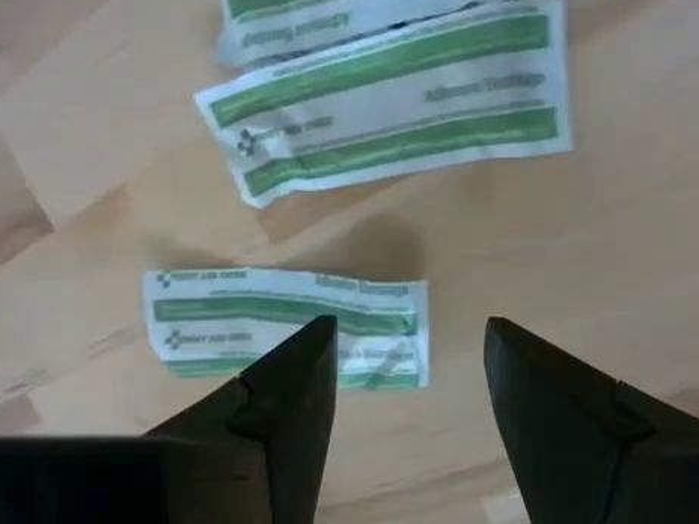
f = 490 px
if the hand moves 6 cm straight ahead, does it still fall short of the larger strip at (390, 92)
no
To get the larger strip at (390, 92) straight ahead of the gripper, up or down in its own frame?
up
